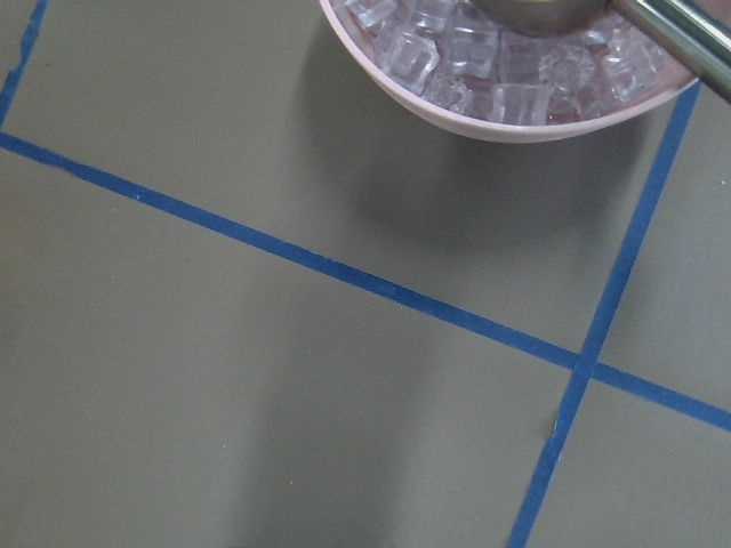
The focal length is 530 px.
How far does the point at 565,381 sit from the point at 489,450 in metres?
0.06

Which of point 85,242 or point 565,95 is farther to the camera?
point 85,242

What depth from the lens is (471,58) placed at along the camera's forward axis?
26.8cm

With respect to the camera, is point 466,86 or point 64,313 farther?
point 64,313

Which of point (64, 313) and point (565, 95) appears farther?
point (64, 313)

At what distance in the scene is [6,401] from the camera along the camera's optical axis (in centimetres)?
33.7

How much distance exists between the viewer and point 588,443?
299mm

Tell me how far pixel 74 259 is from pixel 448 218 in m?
0.24

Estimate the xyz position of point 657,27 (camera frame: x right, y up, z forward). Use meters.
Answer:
(0.113, 0.095, 0.204)

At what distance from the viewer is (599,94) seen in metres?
0.26

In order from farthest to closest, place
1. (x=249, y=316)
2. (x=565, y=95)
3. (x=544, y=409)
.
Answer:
(x=249, y=316) → (x=544, y=409) → (x=565, y=95)

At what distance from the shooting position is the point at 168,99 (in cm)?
33.6

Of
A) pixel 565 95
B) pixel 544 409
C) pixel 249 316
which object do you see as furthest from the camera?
pixel 249 316

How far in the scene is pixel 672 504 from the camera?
0.961ft

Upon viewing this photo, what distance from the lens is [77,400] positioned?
0.33 metres

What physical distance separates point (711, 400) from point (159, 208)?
13.53 inches

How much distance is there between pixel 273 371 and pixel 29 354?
0.527ft

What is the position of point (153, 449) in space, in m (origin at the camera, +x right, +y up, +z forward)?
(-0.132, -0.109, 0.326)

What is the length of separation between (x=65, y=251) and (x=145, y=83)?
0.12 metres

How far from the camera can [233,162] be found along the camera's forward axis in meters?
0.33

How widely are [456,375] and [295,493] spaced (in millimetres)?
120

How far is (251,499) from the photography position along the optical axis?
31.8 centimetres

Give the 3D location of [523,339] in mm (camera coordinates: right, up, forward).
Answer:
(91, -39, 305)
